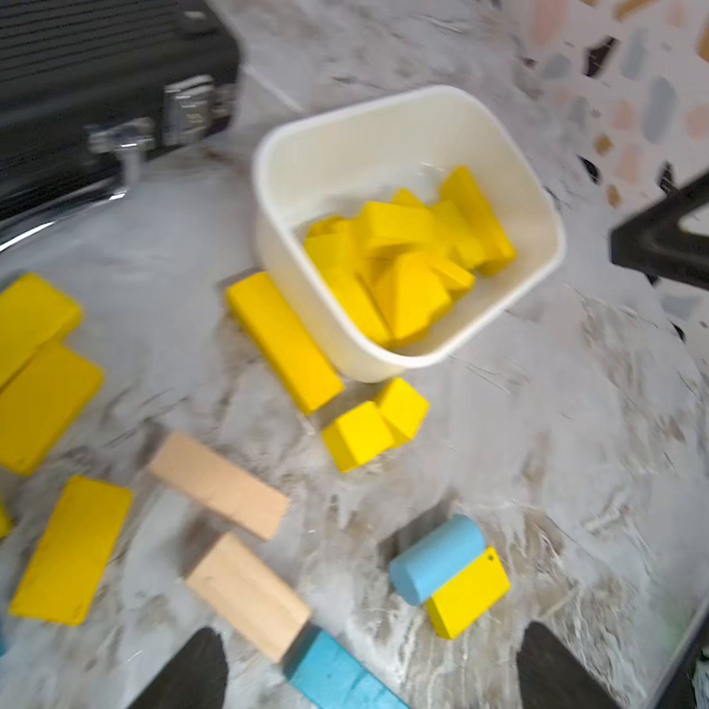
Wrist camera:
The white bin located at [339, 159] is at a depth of 321 millimetres.
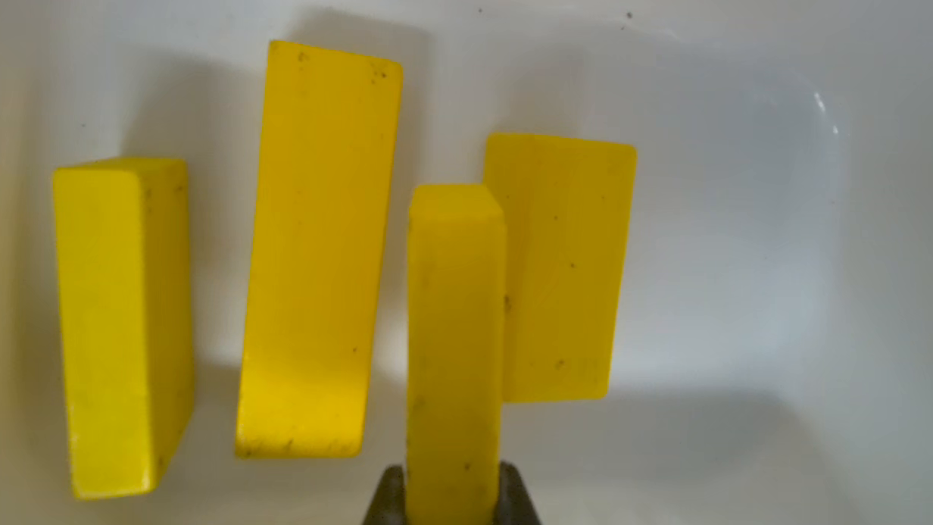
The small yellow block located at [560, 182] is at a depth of 112 millimetres.
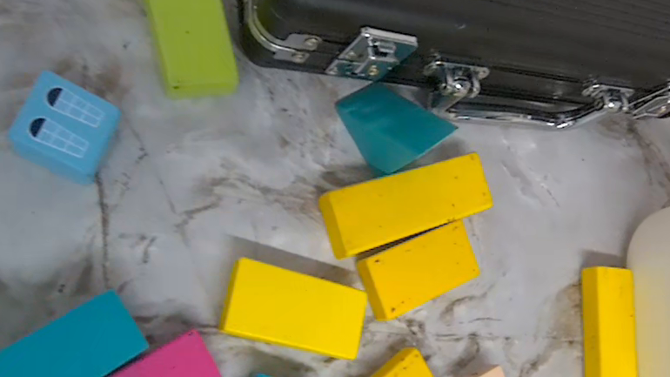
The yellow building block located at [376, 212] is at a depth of 278 millimetres.
